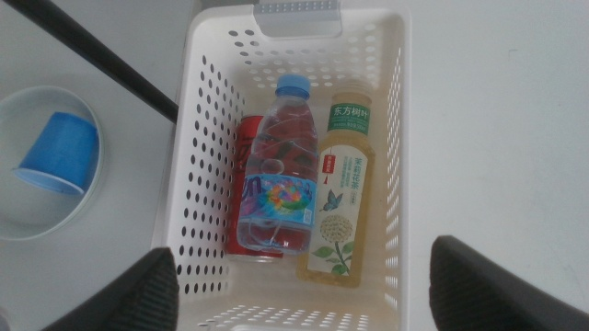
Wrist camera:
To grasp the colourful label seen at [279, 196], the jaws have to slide left.
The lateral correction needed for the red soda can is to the left.
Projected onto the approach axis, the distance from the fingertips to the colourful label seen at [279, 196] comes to 19.7 centimeters.
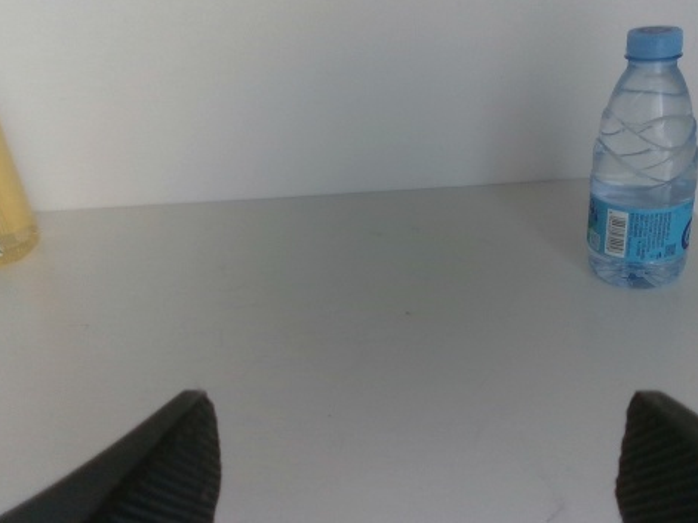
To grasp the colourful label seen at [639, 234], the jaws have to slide right.
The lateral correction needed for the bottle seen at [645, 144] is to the right.
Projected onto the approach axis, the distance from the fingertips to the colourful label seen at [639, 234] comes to 30.2 centimeters.
